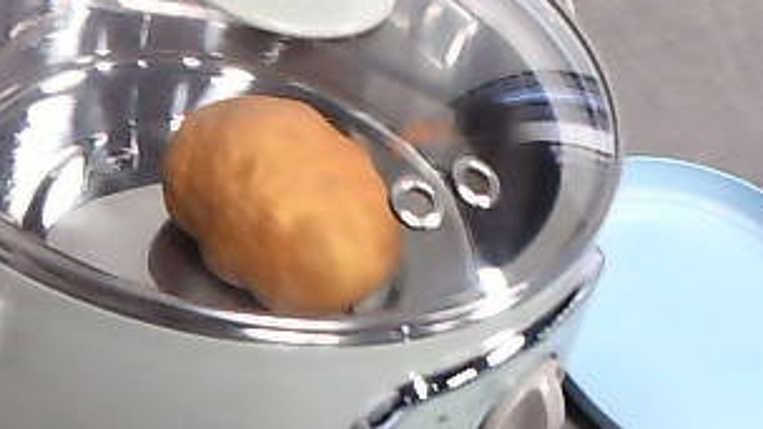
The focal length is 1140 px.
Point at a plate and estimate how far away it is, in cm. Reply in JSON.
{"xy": [739, 357], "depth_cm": 52.5}
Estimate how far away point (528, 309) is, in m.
0.330
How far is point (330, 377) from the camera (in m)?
0.295
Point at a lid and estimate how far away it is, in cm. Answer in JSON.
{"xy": [21, 43], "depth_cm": 38.4}
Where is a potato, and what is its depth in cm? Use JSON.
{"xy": [282, 201], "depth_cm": 36.0}
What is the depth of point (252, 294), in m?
0.376
